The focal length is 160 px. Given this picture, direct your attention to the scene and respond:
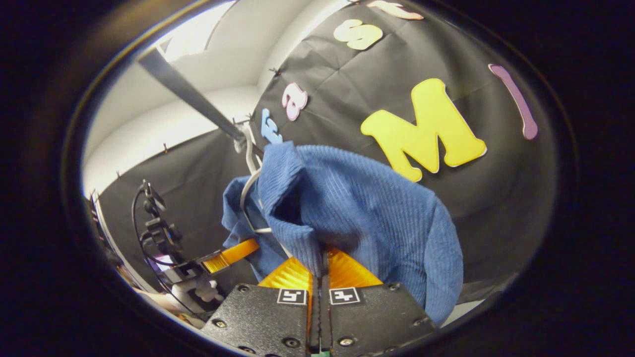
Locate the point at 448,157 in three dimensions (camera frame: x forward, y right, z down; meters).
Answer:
(0.340, 0.371, -0.081)

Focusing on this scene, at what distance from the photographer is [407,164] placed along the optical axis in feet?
1.493

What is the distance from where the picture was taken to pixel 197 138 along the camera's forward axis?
1.076 m

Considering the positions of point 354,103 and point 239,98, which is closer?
point 354,103

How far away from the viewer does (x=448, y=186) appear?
0.370m

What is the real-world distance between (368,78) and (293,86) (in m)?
0.473

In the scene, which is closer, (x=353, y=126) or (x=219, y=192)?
(x=353, y=126)

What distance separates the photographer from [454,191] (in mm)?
357

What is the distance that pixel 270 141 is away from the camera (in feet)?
3.466

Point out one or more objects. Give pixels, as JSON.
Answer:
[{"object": "hanger", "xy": [248, 194]}, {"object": "stand", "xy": [158, 233]}, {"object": "rail", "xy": [194, 97]}, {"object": "jacket", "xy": [357, 208]}]

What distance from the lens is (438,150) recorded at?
14.04 inches

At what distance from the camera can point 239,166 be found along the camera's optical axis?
3.512ft

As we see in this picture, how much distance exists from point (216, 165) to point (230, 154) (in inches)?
8.19

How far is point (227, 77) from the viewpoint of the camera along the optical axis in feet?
4.894

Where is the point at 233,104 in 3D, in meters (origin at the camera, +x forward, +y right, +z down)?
(1.753, -1.211, -1.246)

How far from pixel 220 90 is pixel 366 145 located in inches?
97.23

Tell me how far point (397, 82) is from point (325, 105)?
0.347 metres
